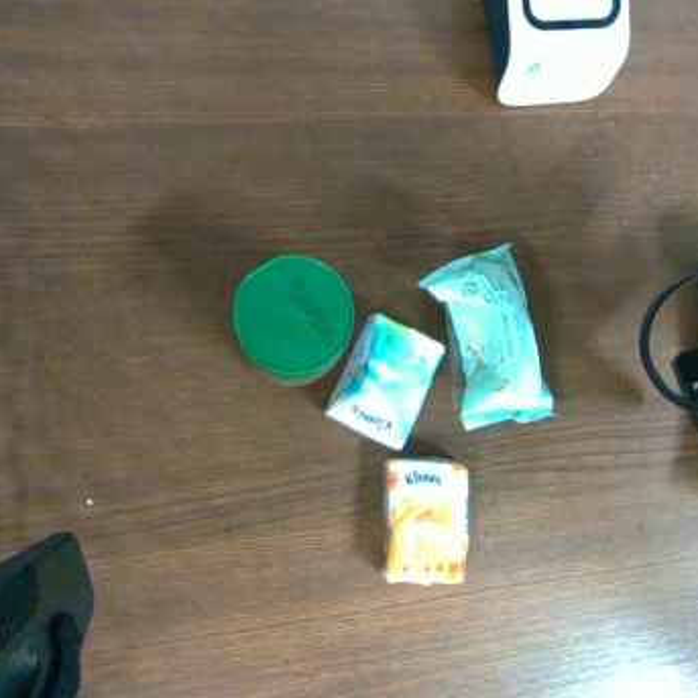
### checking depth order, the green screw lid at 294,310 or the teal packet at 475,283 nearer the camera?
The green screw lid

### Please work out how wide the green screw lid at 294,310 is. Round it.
Approx. 7 cm

